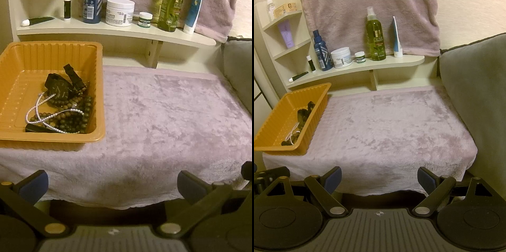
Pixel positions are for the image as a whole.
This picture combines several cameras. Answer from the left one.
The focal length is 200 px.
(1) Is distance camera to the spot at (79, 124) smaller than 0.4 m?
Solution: Yes.
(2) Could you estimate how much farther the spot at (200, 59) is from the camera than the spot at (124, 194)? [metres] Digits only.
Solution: 0.24
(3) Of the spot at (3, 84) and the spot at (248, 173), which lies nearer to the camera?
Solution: spot at (248, 173)
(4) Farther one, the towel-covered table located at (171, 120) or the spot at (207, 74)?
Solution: spot at (207, 74)
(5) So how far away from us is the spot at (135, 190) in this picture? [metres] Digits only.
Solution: 0.32
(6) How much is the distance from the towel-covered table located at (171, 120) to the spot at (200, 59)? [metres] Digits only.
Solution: 0.32
